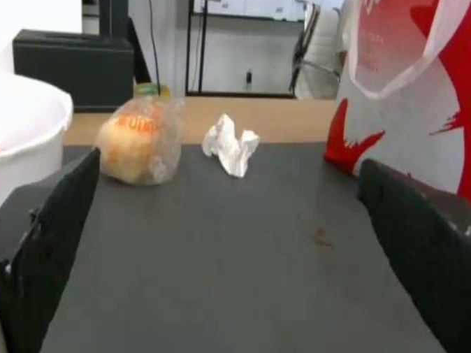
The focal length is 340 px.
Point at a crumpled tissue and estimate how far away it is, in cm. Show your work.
Position in the image: (231, 144)
Edge pixels: (207, 131), (249, 158)
Apparent span = √((249 − 207)² + (158 − 131)²) = 50 px
Physical span ≈ 6.9 cm
Depth = focal length × physical span ÷ apparent span = 340 × 6.9 ÷ 50 = 46.9 cm
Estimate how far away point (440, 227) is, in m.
0.087
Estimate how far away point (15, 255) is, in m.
0.077
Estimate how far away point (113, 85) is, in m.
0.628
